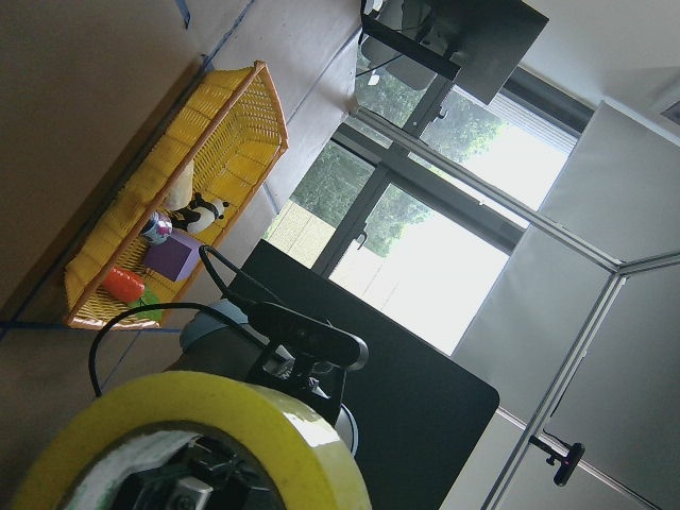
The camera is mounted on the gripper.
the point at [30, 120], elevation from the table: 0 cm
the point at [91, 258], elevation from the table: 3 cm
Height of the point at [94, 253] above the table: 3 cm
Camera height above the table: 33 cm
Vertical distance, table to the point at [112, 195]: 0 cm
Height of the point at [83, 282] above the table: 5 cm
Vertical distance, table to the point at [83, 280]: 4 cm
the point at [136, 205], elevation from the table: 4 cm
